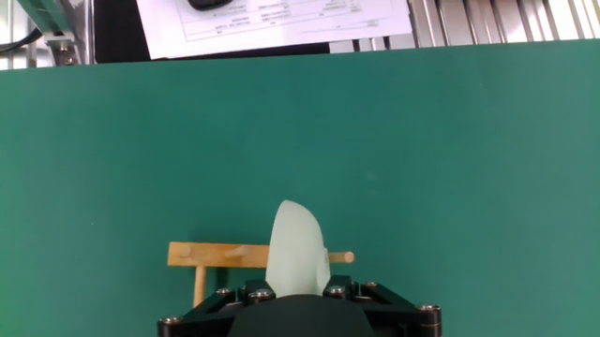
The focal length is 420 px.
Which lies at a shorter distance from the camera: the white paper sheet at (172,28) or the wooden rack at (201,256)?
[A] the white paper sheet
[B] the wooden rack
[B] the wooden rack

